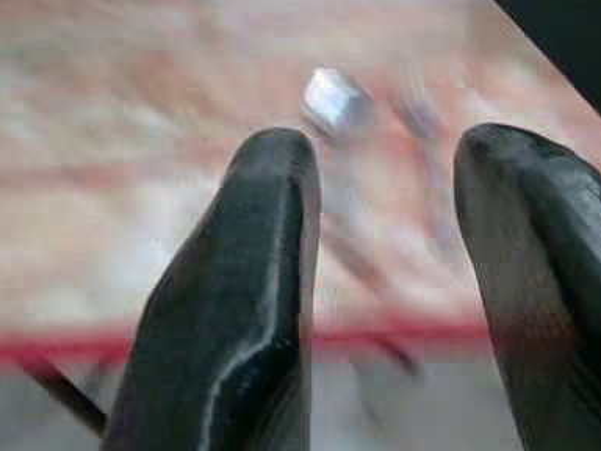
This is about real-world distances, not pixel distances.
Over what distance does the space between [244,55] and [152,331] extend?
531 mm

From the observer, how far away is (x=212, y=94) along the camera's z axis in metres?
0.486

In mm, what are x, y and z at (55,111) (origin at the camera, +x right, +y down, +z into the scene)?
(-189, -88, 495)

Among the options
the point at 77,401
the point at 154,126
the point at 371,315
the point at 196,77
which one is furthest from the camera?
the point at 77,401

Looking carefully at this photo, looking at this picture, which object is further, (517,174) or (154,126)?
(154,126)

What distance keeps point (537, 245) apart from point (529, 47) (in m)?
0.492

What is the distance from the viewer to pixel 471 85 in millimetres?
441

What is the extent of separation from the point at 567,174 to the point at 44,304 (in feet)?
0.833

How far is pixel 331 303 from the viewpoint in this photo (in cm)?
25.2

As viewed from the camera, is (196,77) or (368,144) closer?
(368,144)

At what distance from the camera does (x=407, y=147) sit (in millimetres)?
364

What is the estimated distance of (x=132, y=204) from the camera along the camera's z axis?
346mm

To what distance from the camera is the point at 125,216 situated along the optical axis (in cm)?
33.5

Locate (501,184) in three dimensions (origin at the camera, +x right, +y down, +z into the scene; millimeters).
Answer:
(25, -5, 78)

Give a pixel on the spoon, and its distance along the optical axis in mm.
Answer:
[334, 99], 402 mm

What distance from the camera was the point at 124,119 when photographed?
0.460 m

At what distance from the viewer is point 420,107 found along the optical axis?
16.37 inches

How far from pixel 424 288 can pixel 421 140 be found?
0.471ft
